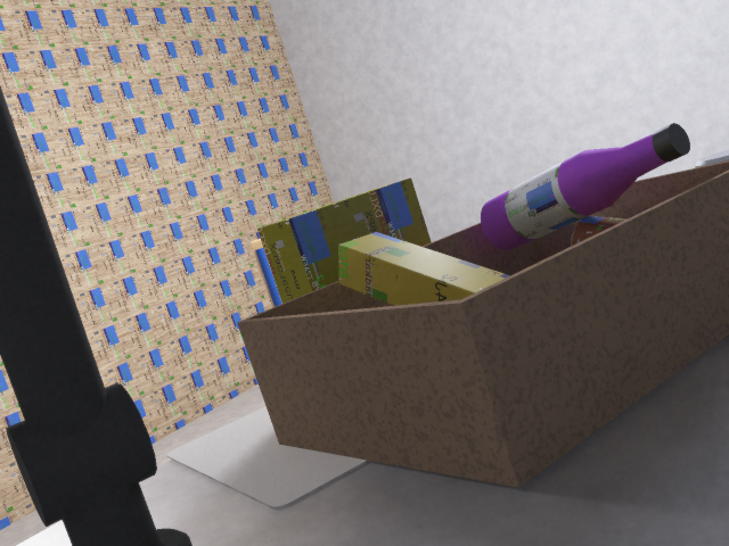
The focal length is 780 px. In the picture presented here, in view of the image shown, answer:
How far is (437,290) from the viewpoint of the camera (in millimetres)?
621

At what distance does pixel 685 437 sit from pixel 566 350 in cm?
8.8

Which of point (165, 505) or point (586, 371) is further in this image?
point (165, 505)

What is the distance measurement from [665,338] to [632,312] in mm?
42

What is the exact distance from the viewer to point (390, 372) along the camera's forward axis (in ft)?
1.78

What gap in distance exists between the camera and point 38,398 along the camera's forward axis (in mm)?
433

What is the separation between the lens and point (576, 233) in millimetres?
776

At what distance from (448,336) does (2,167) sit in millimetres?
270

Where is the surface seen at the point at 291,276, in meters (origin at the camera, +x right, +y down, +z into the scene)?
(-0.077, 0.004, 0.821)

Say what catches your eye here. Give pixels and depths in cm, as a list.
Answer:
- bottle [576, 188]: 74.3 cm

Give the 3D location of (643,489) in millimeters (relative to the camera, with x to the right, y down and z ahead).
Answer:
(153, 120, 430)

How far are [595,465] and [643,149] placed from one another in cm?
33.5

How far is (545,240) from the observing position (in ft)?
3.00

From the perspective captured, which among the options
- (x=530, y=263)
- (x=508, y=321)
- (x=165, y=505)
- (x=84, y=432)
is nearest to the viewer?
(x=84, y=432)

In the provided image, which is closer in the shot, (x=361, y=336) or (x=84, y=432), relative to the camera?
(x=84, y=432)

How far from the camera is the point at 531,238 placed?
825 mm

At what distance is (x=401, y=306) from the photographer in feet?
1.69

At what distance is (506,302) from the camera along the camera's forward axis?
1.587 feet
